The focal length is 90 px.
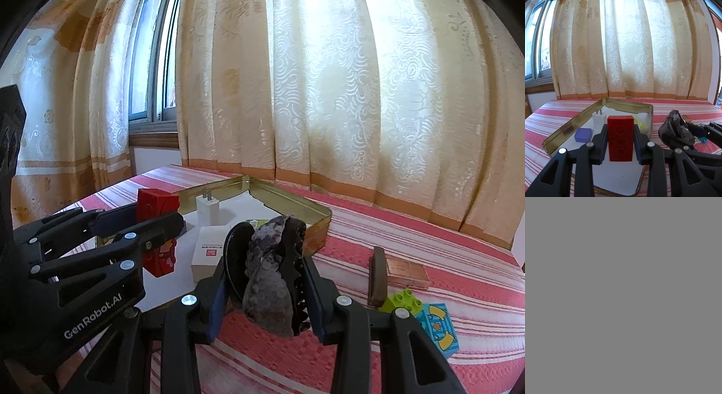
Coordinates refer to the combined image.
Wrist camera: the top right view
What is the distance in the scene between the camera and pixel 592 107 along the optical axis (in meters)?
0.295

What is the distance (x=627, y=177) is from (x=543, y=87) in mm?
724

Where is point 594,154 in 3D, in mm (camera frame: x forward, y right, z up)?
(65, -24, -47)

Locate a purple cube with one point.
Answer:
(583, 135)

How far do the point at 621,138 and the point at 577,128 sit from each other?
0.163 m

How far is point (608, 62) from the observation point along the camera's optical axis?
404 mm

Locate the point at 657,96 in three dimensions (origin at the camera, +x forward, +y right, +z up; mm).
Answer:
(512, 200, 14)

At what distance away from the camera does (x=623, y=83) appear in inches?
18.24

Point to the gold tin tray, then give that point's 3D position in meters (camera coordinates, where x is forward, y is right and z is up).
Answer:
(565, 127), at (0.186, -0.142, -0.070)

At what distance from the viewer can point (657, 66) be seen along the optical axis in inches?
17.89

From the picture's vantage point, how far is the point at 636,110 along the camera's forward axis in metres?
0.337

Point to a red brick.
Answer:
(620, 138)

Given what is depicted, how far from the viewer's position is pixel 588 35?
0.347 meters

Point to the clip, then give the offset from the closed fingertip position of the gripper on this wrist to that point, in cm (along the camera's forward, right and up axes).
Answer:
[676,128], offset (-1.7, 8.1, 0.0)

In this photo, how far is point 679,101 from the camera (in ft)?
1.590

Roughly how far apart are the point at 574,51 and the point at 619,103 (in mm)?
342

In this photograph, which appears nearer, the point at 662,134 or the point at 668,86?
the point at 662,134

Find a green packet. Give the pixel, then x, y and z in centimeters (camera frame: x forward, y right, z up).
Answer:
(640, 121), at (24.5, 4.7, -6.2)

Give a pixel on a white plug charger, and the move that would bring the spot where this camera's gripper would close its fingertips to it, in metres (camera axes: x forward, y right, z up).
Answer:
(599, 119), offset (0.108, -0.060, -0.015)

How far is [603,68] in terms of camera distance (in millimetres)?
429

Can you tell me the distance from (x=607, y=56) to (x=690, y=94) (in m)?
0.556

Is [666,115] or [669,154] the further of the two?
[666,115]

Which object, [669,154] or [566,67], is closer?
[669,154]
